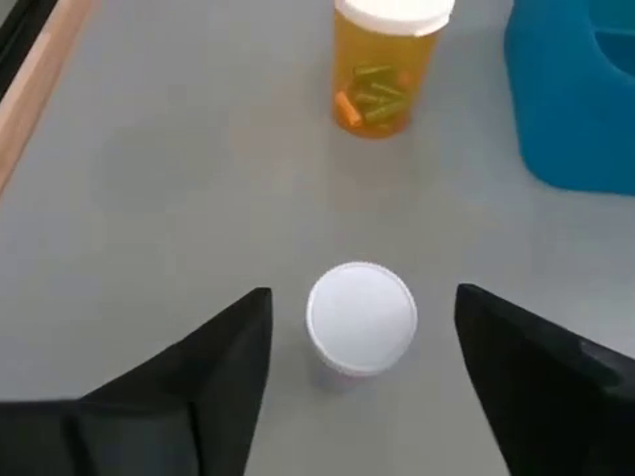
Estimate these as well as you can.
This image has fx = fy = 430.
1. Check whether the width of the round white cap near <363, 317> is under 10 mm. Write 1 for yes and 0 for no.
0
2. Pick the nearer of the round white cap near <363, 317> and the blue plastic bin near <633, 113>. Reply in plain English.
Closer: the round white cap
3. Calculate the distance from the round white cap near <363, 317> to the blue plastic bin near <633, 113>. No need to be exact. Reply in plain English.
I'd say 111 mm.
